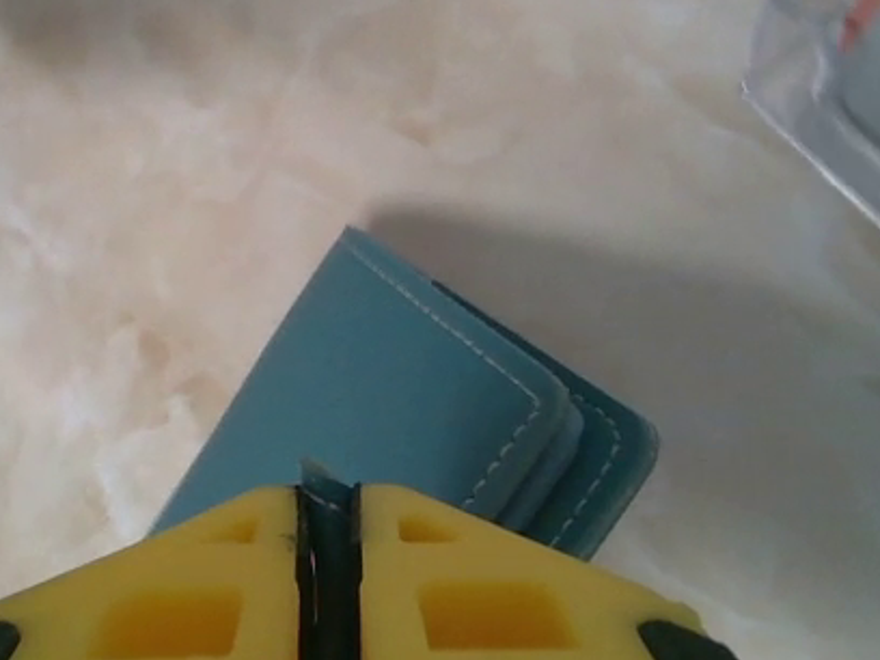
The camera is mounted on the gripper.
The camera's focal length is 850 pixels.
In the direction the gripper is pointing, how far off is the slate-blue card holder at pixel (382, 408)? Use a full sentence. The forward distance from the fingertips along the gripper's pointing direction to the slate-blue card holder at pixel (382, 408) is 1.5in.
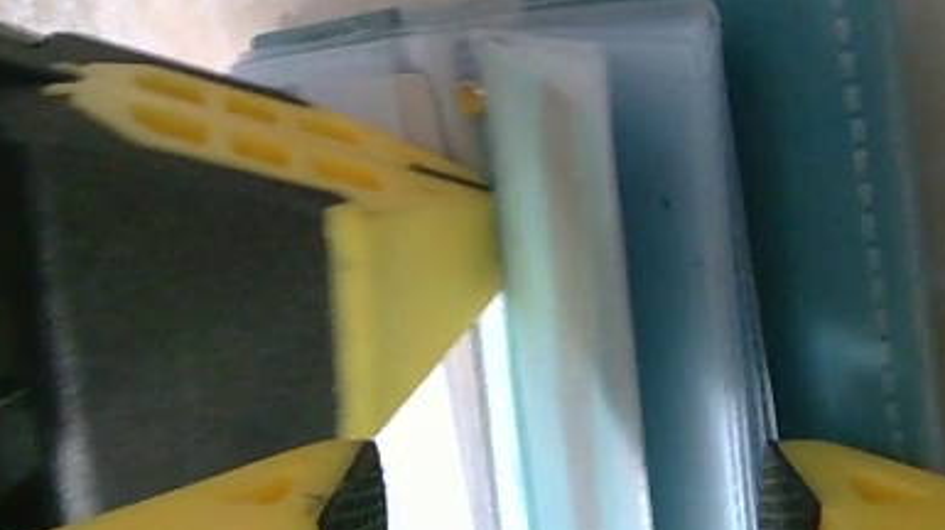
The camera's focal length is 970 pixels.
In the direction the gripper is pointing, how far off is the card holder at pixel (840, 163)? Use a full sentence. The forward distance from the fingertips along the gripper's pointing direction to the card holder at pixel (840, 163) is 0.6in.
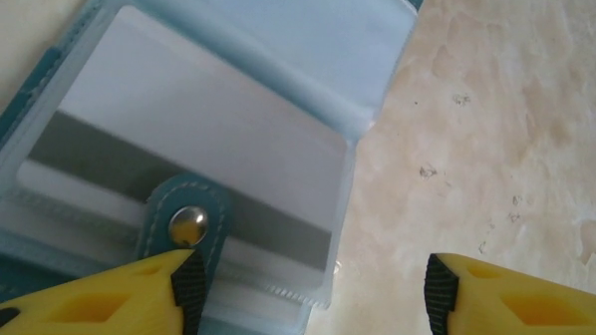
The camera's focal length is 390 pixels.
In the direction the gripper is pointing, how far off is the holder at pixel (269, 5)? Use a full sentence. The forward distance from the fingertips along the gripper's pointing direction to the holder at pixel (269, 5) is 2.6in.
